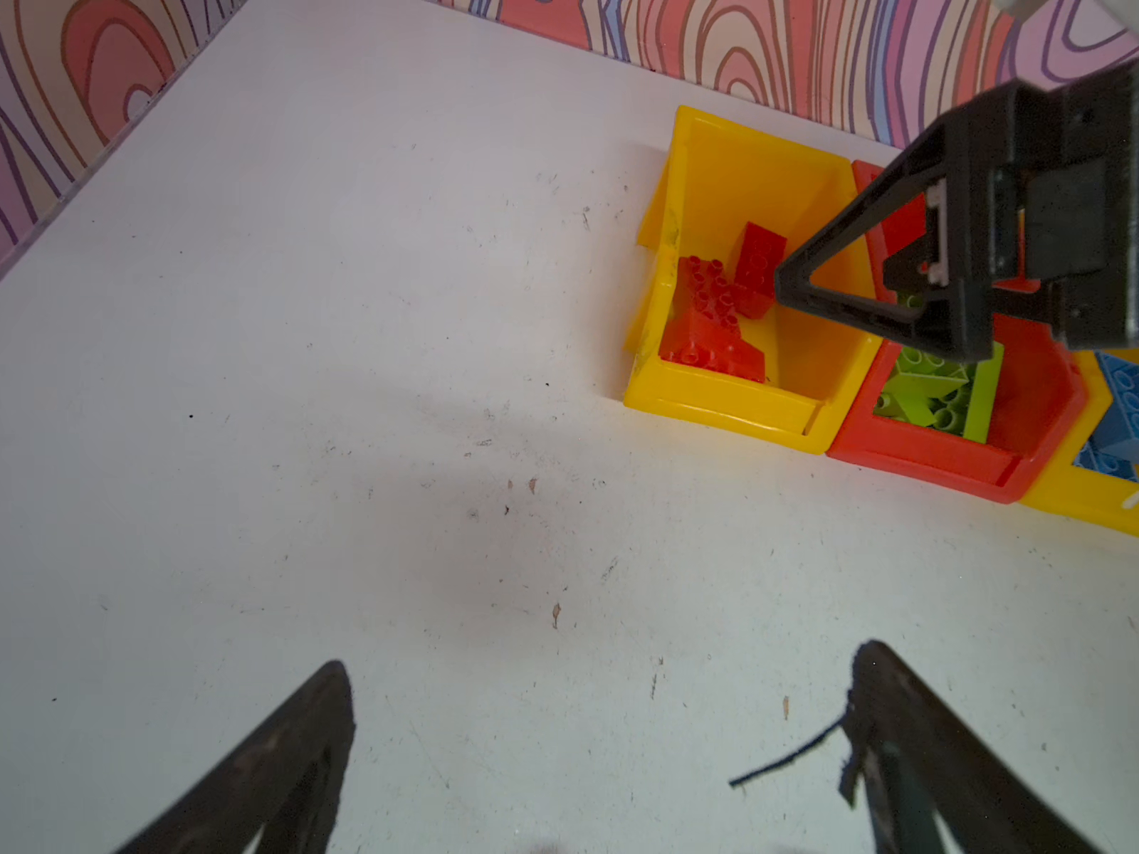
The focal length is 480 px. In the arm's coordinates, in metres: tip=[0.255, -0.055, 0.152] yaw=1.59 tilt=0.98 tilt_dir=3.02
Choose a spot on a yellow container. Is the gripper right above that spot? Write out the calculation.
Yellow container: pixel (736, 176)
Going straight down, the gripper lands at: (494, 699)
Error right in the image ≈ 0.141 m
Error up in the image ≈ 0.288 m
Image right, in the arm's axes = (cos(yaw), sin(yaw)) = (cos(1.59), sin(1.59)) = (-0.019, 1.000)
Image up, in the arm's axes = (-sin(yaw), cos(yaw)) = (-1.000, -0.019)
Move = error right × image right + error up × image up = 0.141 × (-0.019, 1.000) + 0.288 × (-1.000, -0.019) = (-0.291, 0.136) m
New position = tip + move = (0.255, -0.055) + (-0.291, 0.136) = (-0.036, 0.081) m
Length of the move = √((-0.291)² + 0.136²) = 0.321 m
Lined up (within 0.02 m)? 0.321 ≥ 0.02, so no
